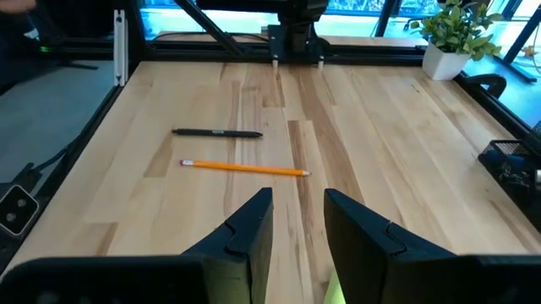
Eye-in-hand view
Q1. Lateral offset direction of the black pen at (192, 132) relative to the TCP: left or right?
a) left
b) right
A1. a

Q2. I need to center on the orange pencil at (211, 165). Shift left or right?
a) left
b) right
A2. a

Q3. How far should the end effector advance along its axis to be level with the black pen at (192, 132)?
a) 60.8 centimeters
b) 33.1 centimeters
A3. b

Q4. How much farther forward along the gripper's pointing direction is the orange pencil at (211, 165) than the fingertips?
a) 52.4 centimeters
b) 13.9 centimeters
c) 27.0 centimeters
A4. c

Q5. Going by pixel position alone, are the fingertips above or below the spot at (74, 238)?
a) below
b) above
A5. b

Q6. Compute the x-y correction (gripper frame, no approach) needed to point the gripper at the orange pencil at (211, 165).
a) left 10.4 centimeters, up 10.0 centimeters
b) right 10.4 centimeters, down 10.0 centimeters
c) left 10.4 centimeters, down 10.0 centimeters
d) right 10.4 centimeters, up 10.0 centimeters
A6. c

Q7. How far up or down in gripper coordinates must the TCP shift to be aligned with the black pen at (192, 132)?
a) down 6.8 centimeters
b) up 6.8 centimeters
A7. a

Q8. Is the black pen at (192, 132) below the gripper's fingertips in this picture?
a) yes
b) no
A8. b

